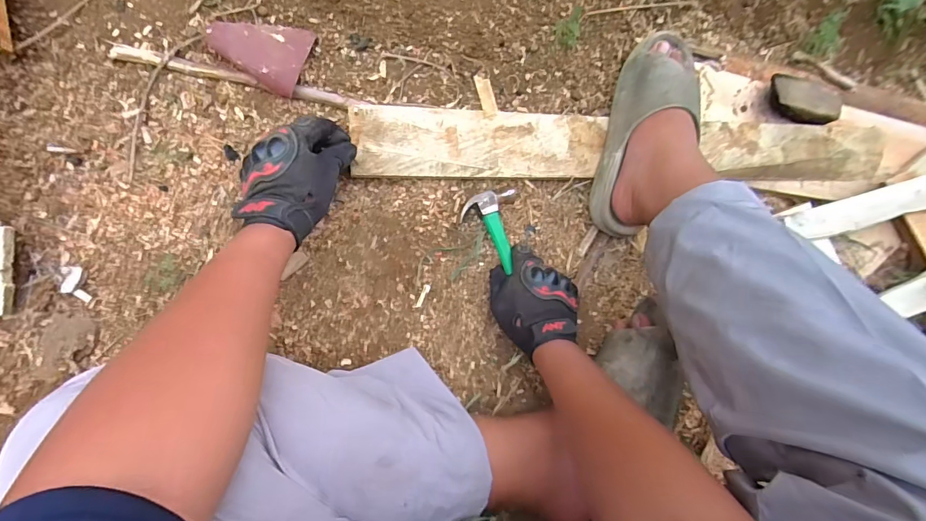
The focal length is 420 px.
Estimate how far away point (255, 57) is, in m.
0.488
